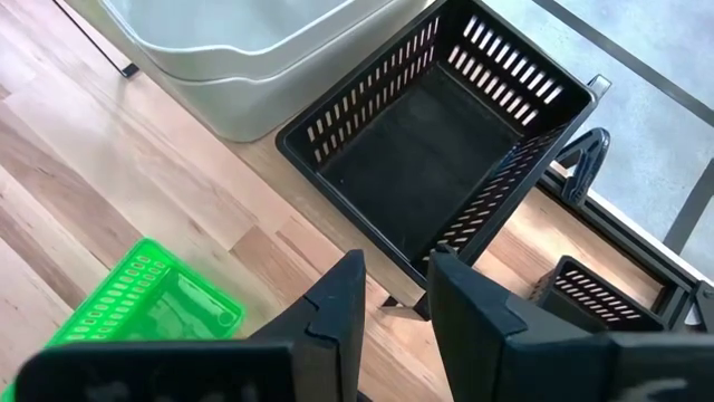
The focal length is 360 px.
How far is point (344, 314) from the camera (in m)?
0.07
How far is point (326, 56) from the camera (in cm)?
19.4
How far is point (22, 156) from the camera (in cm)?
37.7
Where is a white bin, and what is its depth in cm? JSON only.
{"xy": [214, 27], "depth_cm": 26.2}
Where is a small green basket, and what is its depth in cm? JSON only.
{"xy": [154, 302], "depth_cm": 34.7}
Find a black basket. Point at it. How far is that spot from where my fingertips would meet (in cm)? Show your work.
Where the fingertips would meet: pixel (397, 264), depth ≈ 10.9 cm
Black basket: pixel (427, 141), depth ≈ 24.6 cm
Forward = object depth - fingertip depth = 24.6 - 10.9 = 13.7 cm
Right of the fingertips ≈ 3.4 cm
Down from the fingertips ≈ -6.0 cm
Straight-line distance = √(forward² + right² + down²) = √(13.7² + 3.4² + (-6.0)²) = 15.3 cm
